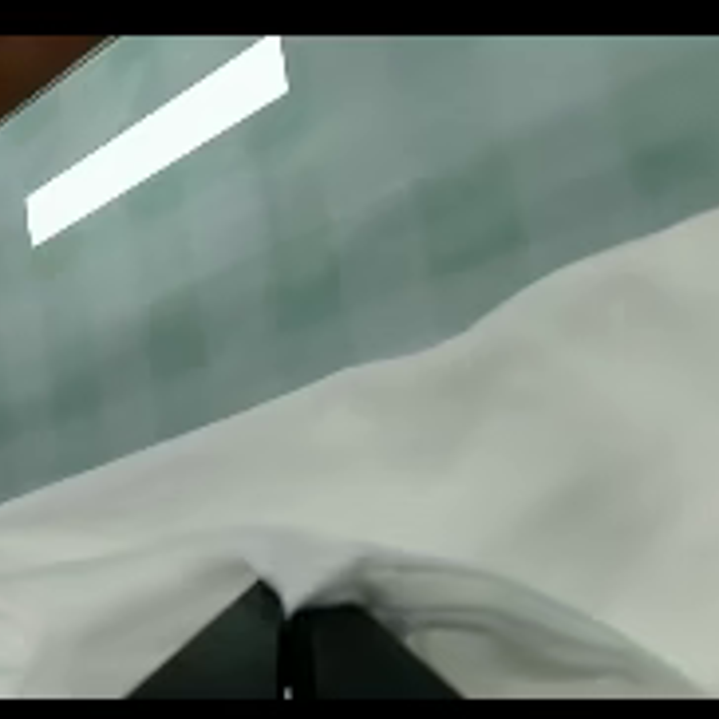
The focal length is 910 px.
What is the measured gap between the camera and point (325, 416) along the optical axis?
0.36 meters

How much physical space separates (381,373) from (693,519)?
0.12 metres

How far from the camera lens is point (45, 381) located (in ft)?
1.56

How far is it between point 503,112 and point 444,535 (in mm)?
153

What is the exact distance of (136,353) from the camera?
0.44 m

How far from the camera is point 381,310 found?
35.9 centimetres

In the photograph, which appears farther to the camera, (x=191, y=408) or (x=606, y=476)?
(x=191, y=408)

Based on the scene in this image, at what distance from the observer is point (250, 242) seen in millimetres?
401

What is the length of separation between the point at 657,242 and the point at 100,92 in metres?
0.30

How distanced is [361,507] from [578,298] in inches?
4.22

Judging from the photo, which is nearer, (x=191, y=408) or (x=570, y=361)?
(x=570, y=361)

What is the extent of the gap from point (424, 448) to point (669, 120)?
0.439 ft

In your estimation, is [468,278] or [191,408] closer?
[468,278]

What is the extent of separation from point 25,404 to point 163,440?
0.11m

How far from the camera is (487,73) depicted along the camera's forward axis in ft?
1.12

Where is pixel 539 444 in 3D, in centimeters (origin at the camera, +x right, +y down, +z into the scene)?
(6.0, 2.9, 30.8)

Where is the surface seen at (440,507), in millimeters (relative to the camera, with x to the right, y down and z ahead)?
(28, 52, 320)

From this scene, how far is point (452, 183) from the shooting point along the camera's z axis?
34.7cm

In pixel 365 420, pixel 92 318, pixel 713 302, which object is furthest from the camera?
pixel 92 318

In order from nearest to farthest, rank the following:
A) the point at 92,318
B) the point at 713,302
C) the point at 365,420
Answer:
the point at 713,302
the point at 365,420
the point at 92,318

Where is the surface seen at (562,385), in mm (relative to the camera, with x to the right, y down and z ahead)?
(67, 9, 309)

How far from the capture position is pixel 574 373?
30.7 cm

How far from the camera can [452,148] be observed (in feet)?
1.14
